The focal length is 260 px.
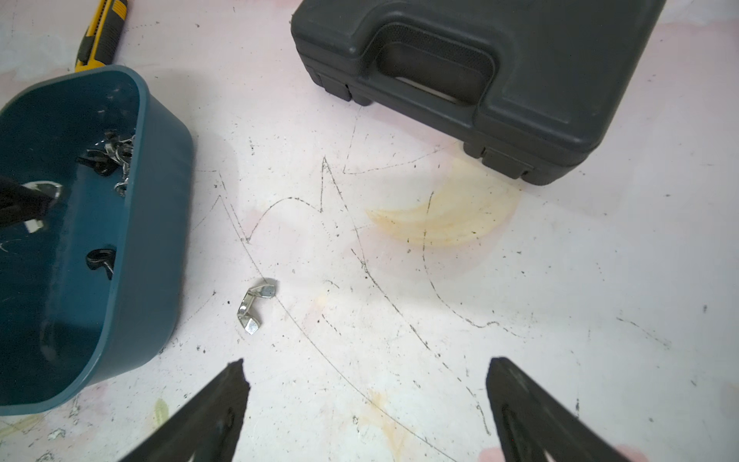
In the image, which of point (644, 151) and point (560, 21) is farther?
point (644, 151)

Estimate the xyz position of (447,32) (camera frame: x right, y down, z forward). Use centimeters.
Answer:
(5.6, -12.4, 17.8)

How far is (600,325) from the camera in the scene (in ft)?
0.579

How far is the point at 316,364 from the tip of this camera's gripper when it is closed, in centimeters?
12.2

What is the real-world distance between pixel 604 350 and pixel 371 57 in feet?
0.833

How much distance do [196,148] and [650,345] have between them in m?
0.404

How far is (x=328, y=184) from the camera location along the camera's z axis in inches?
9.23

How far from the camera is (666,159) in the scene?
194mm

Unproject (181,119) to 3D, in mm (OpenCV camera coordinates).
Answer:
(-199, -107, 281)

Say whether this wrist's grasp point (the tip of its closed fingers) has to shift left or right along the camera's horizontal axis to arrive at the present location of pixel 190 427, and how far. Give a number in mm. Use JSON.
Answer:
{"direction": "left", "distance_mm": 46}

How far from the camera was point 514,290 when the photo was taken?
190mm

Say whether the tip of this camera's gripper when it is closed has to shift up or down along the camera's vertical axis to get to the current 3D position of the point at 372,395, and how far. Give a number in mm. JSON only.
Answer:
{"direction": "down", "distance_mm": 65}

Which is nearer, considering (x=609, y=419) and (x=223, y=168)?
(x=609, y=419)

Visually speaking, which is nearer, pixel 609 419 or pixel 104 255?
pixel 609 419

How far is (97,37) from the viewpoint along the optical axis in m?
0.306

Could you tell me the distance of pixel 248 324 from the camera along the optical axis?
206mm

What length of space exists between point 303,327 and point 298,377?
34mm

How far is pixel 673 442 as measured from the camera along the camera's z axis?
15.7 centimetres

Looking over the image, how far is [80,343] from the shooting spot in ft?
0.772

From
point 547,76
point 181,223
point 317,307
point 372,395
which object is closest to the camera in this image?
point 547,76

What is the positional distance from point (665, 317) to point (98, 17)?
2.036 ft

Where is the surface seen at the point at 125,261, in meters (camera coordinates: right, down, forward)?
(-0.162, 0.022, 0.174)

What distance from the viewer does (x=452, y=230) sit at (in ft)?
0.681

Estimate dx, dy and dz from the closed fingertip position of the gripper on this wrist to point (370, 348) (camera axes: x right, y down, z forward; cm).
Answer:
(0.3, 3.6, 10.2)

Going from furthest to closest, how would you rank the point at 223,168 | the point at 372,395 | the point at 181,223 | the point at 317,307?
the point at 223,168 > the point at 181,223 > the point at 317,307 > the point at 372,395

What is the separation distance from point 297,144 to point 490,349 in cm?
22.8

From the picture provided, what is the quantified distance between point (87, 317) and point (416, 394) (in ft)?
0.992
